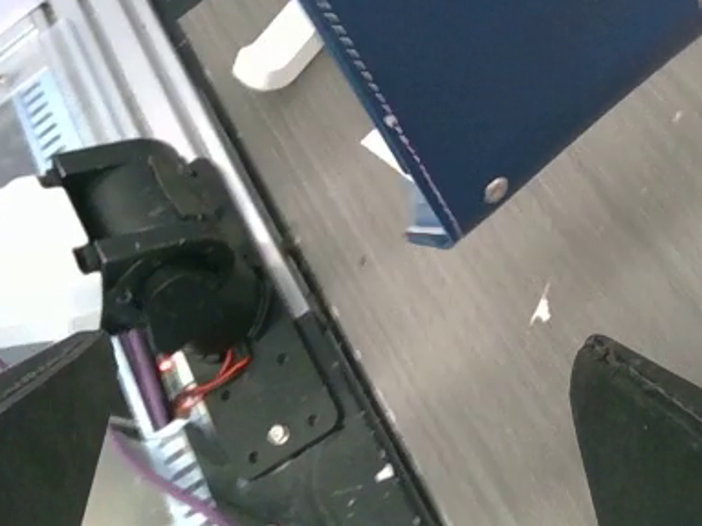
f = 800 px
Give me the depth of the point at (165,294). 14.0 inches.
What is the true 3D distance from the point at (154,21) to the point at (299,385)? 11.7 inches.
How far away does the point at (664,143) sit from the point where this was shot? 16.5 inches.
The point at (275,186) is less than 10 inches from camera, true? No.
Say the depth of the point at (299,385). 17.4 inches.
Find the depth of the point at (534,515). 15.3 inches.
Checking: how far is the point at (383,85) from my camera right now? 6.5 inches.
